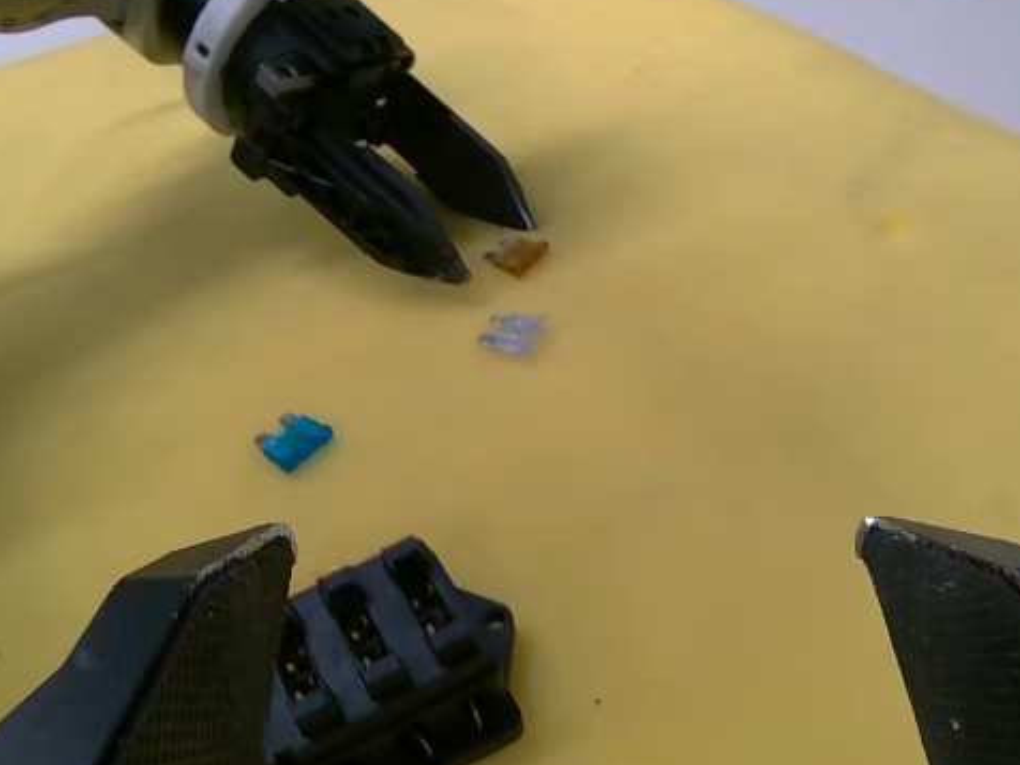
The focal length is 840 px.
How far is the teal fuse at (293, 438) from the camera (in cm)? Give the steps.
Real size ≈ 1.9 cm
Edges: (268, 460), (316, 420)
Size in pixels = √((316 - 268)² + (460 - 420)²) = 62 px
Distance = focal length · real size / size in pixels = 840 · 1.9 / 62 = 25.7 cm
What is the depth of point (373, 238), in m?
0.299
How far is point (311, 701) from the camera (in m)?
0.172
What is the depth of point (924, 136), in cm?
37.4
